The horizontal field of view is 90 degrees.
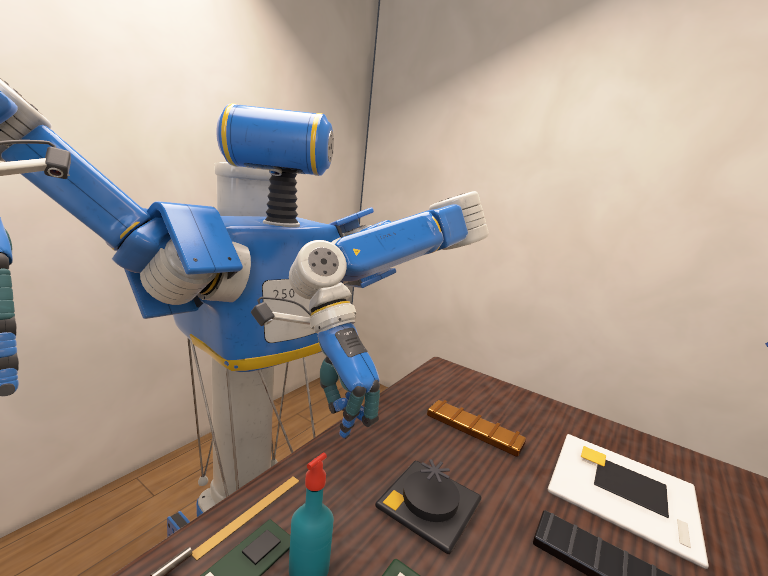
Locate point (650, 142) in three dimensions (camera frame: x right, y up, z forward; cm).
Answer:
(107.3, 58.6, 153.5)

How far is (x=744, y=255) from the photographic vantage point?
143.3cm

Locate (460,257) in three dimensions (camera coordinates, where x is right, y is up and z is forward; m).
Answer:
(0.415, 0.166, 2.069)

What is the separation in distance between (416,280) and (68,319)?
158.8 cm

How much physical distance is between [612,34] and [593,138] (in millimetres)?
397

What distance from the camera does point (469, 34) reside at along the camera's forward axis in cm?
185.8

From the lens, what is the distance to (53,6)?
3.551ft

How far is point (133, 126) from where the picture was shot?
1313 mm

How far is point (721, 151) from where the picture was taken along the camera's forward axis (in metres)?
1.42

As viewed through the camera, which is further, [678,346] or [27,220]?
[678,346]

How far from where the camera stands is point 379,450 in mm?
779

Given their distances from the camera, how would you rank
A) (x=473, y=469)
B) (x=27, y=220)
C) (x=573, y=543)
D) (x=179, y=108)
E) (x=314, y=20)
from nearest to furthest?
(x=573, y=543) < (x=473, y=469) < (x=27, y=220) < (x=179, y=108) < (x=314, y=20)

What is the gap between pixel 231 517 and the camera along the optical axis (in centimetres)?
59.4

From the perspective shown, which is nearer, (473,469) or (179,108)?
(473,469)

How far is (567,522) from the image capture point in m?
0.63

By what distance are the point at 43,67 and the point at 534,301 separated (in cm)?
202.2

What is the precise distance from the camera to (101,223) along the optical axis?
0.60 meters

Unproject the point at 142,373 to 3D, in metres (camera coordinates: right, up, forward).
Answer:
(-0.976, -0.345, 1.541)

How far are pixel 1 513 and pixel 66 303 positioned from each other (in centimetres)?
72.5

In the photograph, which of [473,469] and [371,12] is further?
[371,12]

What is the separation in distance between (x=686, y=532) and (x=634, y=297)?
1215 mm

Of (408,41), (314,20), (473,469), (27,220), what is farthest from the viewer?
(408,41)

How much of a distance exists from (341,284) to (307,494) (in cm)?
27.5
